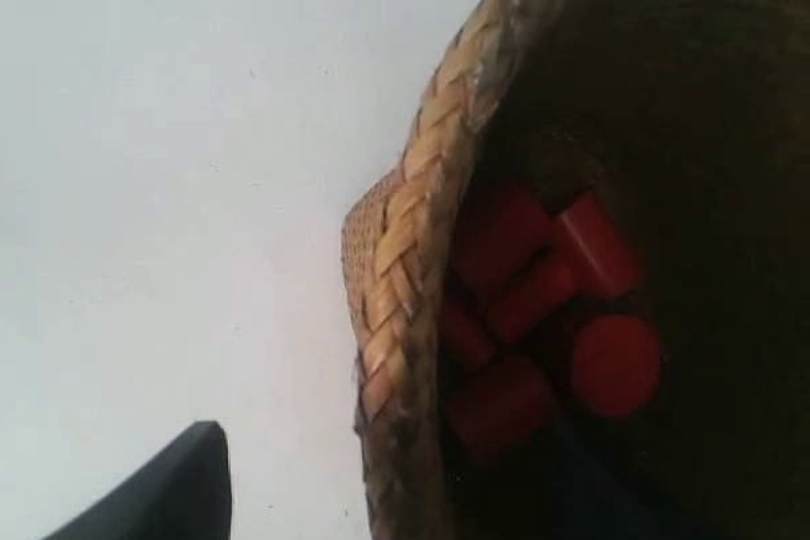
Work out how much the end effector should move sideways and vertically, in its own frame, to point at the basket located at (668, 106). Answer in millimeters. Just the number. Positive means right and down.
128, -45

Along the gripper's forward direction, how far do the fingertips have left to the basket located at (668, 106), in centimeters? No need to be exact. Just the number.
21

